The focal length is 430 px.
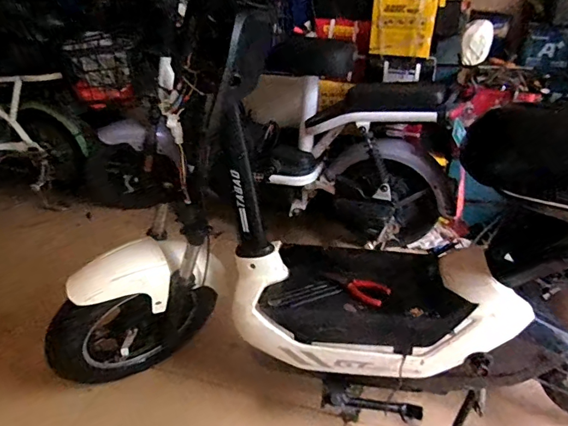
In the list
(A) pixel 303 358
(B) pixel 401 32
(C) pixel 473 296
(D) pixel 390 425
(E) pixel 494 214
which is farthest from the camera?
(E) pixel 494 214

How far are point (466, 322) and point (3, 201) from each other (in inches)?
75.87

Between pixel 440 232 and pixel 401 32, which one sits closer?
pixel 401 32

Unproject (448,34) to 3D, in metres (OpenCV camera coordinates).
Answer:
(0.551, -0.595, 1.425)

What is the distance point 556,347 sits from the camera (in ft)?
2.66

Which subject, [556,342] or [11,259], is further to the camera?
[11,259]

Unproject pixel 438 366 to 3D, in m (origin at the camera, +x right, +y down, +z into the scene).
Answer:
(0.287, 0.284, 0.792)

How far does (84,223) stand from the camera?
1.79m

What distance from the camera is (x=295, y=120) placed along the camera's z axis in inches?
57.07

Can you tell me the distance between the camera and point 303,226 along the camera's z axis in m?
1.56

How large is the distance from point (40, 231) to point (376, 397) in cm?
150.0

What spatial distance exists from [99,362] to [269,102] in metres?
0.93

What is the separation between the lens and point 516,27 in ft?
5.41

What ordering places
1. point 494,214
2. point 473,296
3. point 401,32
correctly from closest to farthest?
point 473,296
point 401,32
point 494,214

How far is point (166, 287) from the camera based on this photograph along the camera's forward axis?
0.90m

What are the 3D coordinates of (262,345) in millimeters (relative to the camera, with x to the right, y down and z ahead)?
(-41, 268, 875)

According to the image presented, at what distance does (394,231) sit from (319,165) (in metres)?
0.34

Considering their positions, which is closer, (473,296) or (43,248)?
(473,296)

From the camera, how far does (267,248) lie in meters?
0.88

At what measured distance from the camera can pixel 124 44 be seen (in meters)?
1.42

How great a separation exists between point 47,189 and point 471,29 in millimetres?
1712

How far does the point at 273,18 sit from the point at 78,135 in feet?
2.89

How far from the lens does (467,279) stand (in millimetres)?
787
